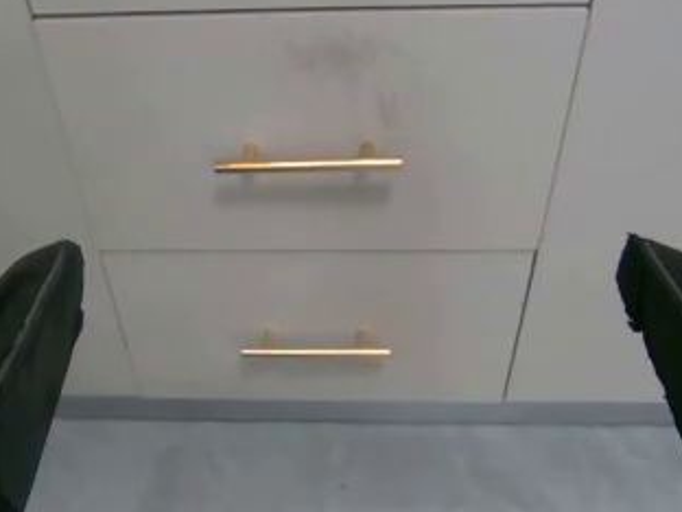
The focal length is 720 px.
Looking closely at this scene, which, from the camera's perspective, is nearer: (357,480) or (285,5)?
(285,5)

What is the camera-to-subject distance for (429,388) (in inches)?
29.89

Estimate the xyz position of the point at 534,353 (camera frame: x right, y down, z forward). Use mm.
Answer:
(194, 98, 724)

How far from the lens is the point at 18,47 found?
0.523 m

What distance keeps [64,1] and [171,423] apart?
527 millimetres

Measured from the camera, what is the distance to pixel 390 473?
81.3 centimetres

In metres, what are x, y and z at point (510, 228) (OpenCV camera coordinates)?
(0.145, -0.023, 0.622)

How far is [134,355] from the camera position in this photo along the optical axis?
0.741 metres

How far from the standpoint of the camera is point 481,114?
55.3 centimetres

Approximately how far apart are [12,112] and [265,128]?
0.668 ft

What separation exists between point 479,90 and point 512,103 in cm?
2.8

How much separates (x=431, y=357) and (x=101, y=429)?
0.418 metres

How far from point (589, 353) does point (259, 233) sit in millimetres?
355

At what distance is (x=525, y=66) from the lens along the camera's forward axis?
0.528 m

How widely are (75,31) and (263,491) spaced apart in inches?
20.68

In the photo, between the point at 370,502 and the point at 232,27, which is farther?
the point at 370,502

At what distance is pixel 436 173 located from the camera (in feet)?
1.929

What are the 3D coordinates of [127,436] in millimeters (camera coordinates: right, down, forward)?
(-258, 219, 845)

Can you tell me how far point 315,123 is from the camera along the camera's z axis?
1.836 feet

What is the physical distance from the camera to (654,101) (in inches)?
21.55
